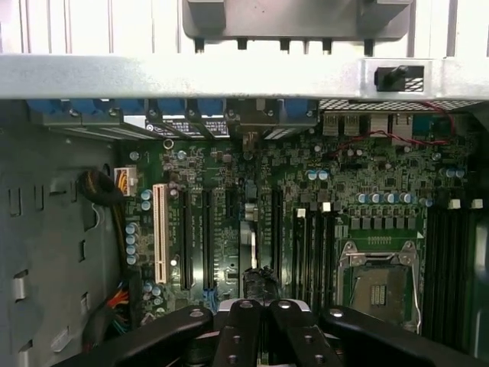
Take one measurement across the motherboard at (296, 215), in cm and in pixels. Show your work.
Real size ≈ 27.6 cm
Edges: (126, 206), (429, 223)
Size in pixels = √((429 - 126)² + (223 - 206)²) = 303 px
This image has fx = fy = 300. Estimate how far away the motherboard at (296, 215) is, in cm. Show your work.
Distance = focal length × real size / size in pixels = 300 × 27.6 / 303 = 27.3 cm
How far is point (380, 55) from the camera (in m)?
0.28
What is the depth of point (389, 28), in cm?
27.7
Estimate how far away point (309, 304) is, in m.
0.28
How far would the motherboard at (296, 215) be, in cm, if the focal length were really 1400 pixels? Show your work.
Distance = focal length × real size / size in pixels = 1400 × 27.6 / 303 = 127.5 cm
